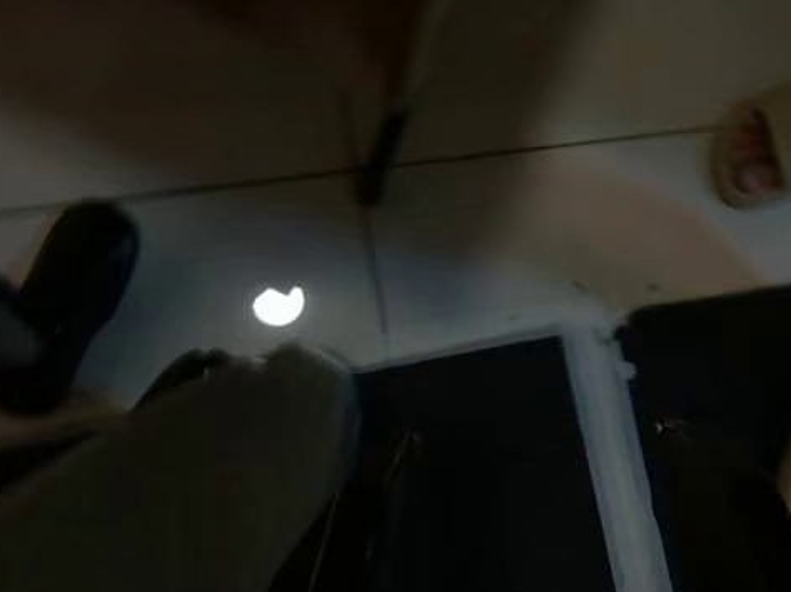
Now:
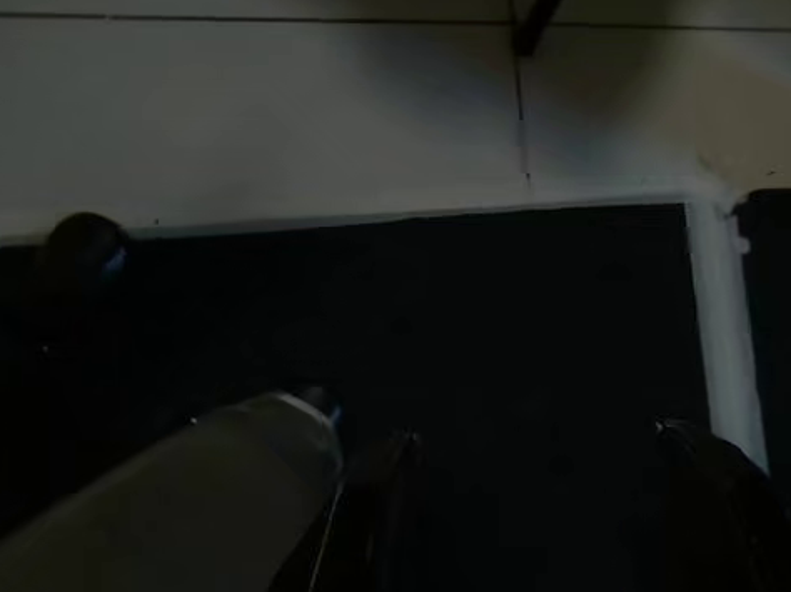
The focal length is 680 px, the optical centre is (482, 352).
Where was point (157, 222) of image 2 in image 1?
out of view
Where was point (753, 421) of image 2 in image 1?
[655, 554]
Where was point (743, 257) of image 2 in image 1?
[629, 383]
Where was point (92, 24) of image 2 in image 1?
out of view
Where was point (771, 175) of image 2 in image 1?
[652, 292]
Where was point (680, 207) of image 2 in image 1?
[555, 340]
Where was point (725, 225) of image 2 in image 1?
[606, 352]
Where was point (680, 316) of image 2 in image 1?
[564, 457]
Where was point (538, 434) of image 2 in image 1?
out of view
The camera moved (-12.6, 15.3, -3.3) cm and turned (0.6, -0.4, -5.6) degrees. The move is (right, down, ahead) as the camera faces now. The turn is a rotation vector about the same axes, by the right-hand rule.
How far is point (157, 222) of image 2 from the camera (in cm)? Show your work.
Same point in image 1: out of view, so can't triangulate
Estimated depth ≈ 60.6 cm
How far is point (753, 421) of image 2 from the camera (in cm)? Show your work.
Same point in image 1: (655, 554)
Lens distortion: small
Corrected for the turn = (655, 554) rotated by (-0.6, 0.4, 5.6) degrees = (640, 578)
Disparity in y = 578 - 421 = 157 px
Pixels from centre = 578 - 352 = 226 px
Depth = (focal length · move down - pixels from centre · move ahead) / disparity = (680 · 15.3 - 226 · (-3.3)) / 157 = (10404 - (-745.8)) / 157 = 11149.8 / 157 = 71.0 cm
